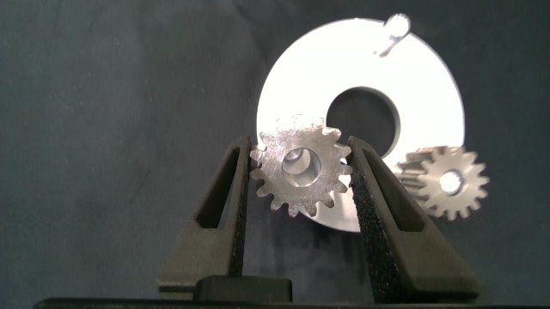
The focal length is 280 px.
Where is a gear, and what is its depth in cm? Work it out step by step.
Position in the image: (442, 180)
Endpoints: (424, 149), (469, 208)
Size in pixels = sqrt((469 - 424)**2 + (208 - 149)**2) = 74 px
True size ~ 4.0 cm
Distance = focal length * true size / size in pixels = 280 * 4.0 / 74 = 15.1 cm
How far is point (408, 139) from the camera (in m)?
0.183
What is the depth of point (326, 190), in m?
0.110
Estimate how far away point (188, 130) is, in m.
0.181
